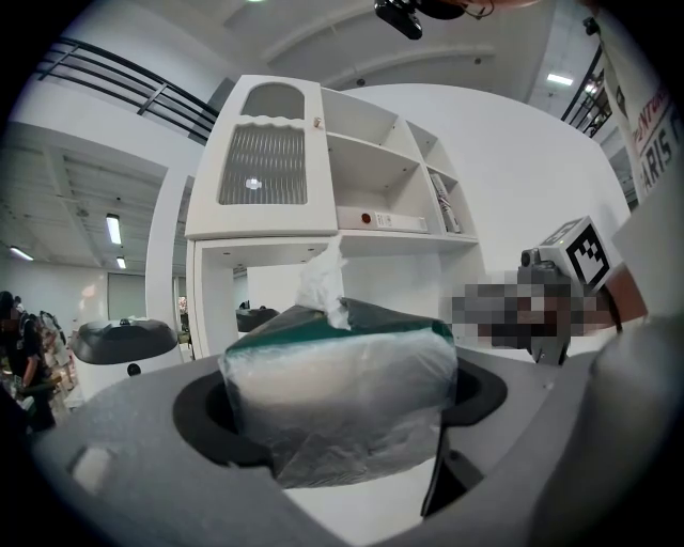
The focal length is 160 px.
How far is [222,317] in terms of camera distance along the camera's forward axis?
314 millimetres

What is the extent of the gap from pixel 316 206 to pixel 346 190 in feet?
1.323

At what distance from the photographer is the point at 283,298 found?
1.317m

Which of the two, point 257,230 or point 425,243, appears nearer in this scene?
point 257,230

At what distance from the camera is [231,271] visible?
1.417 feet

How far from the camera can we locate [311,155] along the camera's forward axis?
0.334 m

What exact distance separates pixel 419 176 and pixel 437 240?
268 mm

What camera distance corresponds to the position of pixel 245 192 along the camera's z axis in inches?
10.76

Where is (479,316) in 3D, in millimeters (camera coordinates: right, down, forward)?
(649, 220, 621)

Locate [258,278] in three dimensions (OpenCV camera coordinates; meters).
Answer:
(-0.864, 0.075, 1.520)

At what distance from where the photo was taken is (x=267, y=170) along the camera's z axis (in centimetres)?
29.6

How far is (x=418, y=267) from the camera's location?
875mm

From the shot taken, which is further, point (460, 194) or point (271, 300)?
point (271, 300)

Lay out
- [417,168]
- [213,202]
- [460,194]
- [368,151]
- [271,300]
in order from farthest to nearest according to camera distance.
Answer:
1. [271,300]
2. [460,194]
3. [417,168]
4. [368,151]
5. [213,202]

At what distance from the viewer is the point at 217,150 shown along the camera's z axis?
25.0 centimetres

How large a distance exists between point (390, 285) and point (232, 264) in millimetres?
829

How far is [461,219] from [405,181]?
0.333 m

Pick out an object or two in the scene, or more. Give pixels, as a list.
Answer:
- pack (342, 386)
